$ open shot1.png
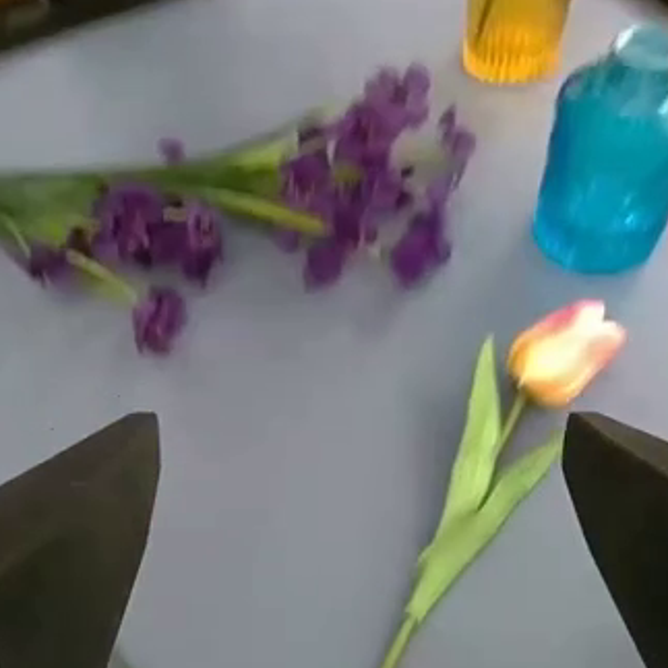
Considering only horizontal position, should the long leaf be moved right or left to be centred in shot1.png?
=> left
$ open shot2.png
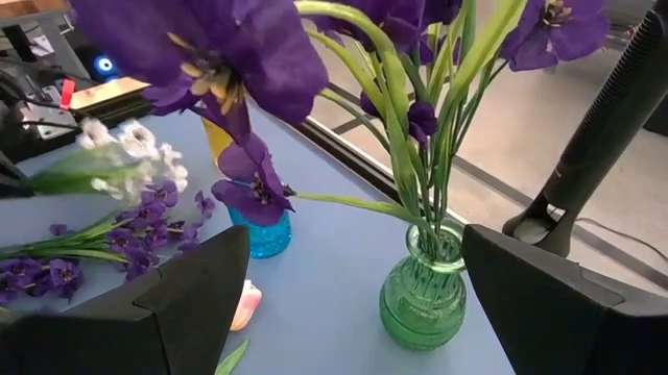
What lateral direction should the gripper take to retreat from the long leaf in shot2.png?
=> right
